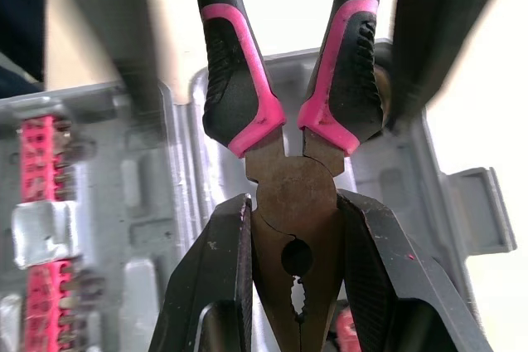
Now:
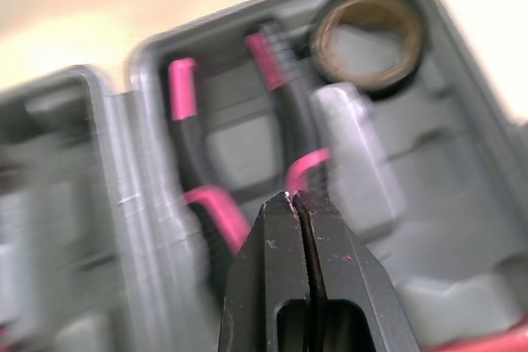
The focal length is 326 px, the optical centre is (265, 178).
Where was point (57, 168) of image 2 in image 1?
[122, 147]
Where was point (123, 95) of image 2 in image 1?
[185, 106]
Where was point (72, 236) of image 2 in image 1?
[133, 200]
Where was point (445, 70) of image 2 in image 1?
[407, 131]
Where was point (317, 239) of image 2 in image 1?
on the gripper
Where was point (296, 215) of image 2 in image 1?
on the gripper
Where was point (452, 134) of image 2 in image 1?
[403, 173]
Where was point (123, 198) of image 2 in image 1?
[181, 180]
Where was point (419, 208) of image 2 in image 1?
hidden
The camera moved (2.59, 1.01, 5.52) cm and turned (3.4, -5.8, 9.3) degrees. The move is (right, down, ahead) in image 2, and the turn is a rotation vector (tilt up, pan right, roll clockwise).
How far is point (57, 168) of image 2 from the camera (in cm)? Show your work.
Match in image 1: (122, 147)
Lens distortion: small
With the camera's turn undone = (122, 147) rotated by (-3.4, 5.8, -9.3) degrees = (158, 187)
Shift in x = 158 − 57 = 101 px
Pixels from centre = 158 − 265 = -107 px
Depth = (focal length × move right − pixels from centre × move ahead) / shift = (326 × 2.59 − (-107) × 5.52) / 101 = (844.34 − (-590.64)) / 101 = 1434.98 / 101 = 14.2 cm
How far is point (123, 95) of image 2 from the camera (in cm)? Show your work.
Match in image 1: (185, 106)
Lens distortion: small
With the camera's turn undone = (185, 106) rotated by (-3.4, 5.8, -9.3) degrees = (211, 138)
Shift in x = 211 − 123 = 88 px
Pixels from centre = 211 − 265 = -54 px
Depth = (focal length × move right − pixels from centre × move ahead) / shift = (326 × 2.59 − (-54) × 5.52) / 88 = (844.34 − (-298.08)) / 88 = 1142.42 / 88 = 13.0 cm
